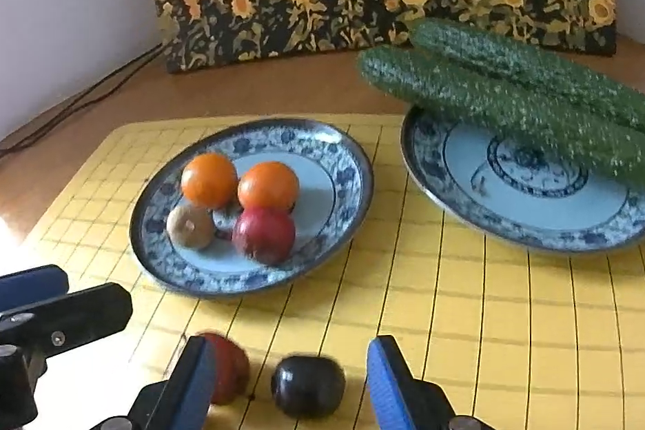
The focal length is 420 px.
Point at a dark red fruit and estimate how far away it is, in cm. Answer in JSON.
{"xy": [264, 235], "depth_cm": 20.2}
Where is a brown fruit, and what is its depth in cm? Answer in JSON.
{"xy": [190, 224], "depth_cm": 22.2}
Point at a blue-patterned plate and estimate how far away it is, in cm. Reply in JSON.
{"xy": [342, 161], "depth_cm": 25.6}
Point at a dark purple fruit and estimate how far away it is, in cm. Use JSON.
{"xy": [309, 385], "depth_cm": 15.2}
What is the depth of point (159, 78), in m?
0.452
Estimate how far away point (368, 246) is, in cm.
22.0
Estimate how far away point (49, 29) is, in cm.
43.1
